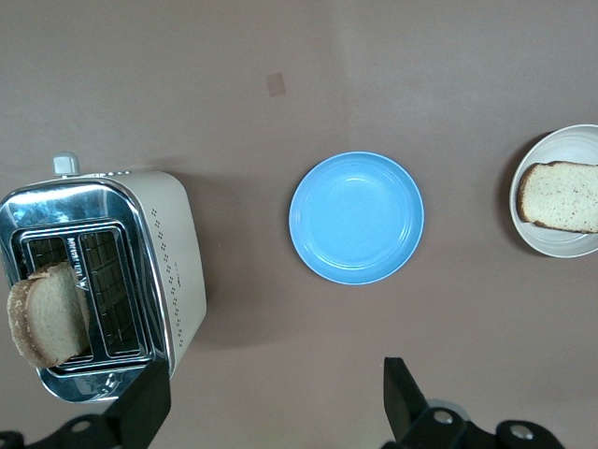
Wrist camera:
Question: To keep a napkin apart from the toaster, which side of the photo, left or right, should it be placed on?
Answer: right

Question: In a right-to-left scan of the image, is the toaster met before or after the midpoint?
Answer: after

